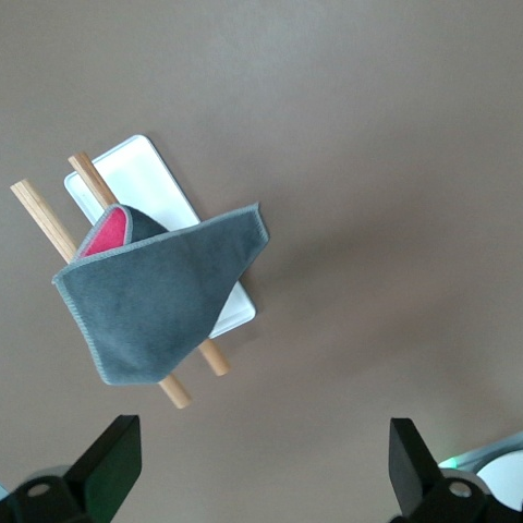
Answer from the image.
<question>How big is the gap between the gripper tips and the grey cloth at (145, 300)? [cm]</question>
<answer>Approx. 24.0 centimetres.</answer>
